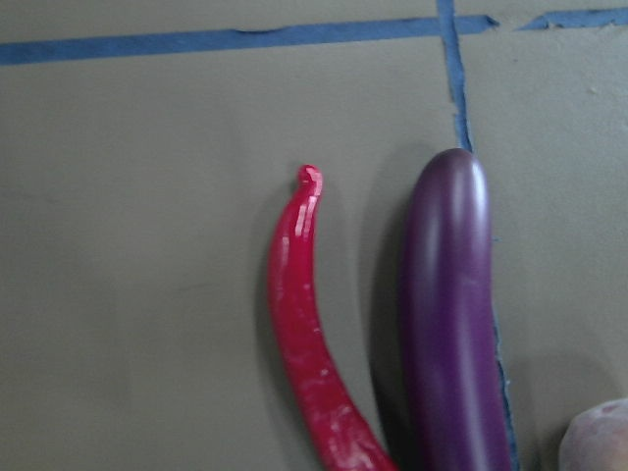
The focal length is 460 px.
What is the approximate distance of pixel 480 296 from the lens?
203 millimetres

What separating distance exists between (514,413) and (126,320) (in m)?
0.198

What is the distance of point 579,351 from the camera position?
0.803 feet

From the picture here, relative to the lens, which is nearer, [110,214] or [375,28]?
[110,214]

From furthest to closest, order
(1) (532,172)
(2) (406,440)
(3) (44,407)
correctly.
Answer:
(1) (532,172)
(2) (406,440)
(3) (44,407)

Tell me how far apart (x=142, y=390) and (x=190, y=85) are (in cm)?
14.3

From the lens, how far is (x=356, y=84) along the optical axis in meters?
0.232

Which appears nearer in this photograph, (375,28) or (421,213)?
(421,213)

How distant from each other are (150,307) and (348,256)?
0.315 ft

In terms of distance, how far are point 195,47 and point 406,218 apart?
130mm

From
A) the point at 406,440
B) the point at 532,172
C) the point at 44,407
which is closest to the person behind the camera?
the point at 44,407

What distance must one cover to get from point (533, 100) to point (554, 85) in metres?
0.017

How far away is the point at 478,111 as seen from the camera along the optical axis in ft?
0.797

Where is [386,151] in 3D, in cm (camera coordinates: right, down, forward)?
(3.6, -4.4, 23.3)

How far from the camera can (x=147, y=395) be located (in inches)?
8.11

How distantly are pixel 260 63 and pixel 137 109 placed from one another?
6.2 cm

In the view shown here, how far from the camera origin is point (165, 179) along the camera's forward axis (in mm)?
212

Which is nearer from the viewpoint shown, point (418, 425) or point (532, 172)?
point (418, 425)

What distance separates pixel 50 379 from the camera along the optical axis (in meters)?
0.200

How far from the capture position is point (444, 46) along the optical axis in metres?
0.242

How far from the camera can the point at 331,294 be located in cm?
22.3

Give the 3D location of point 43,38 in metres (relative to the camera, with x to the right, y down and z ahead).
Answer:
(-0.123, -0.091, 0.207)

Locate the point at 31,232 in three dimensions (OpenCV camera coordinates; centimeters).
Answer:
(-12.5, -0.3, 20.2)
